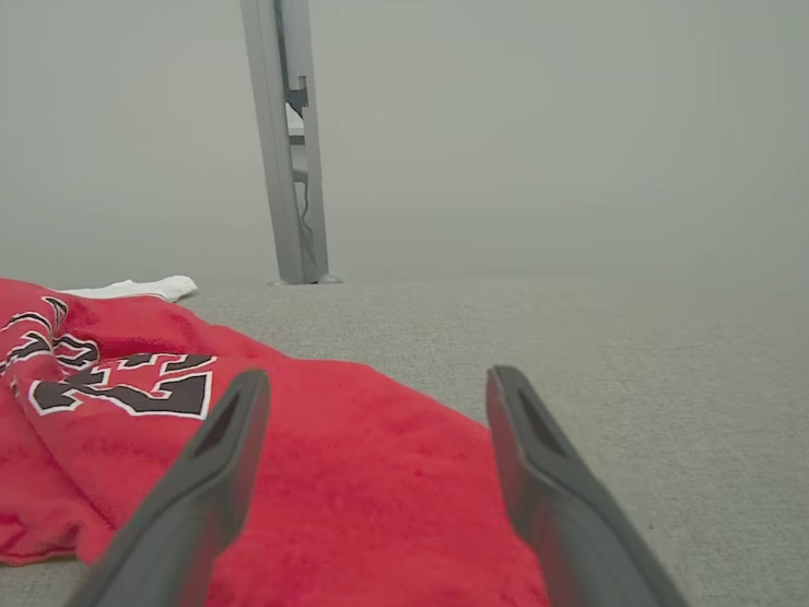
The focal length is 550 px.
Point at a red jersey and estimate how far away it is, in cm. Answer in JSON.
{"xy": [349, 512], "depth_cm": 21.0}
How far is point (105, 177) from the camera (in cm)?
70.1
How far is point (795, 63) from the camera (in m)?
0.60
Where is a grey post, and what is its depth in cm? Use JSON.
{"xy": [273, 96], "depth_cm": 65.0}
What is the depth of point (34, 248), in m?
0.75
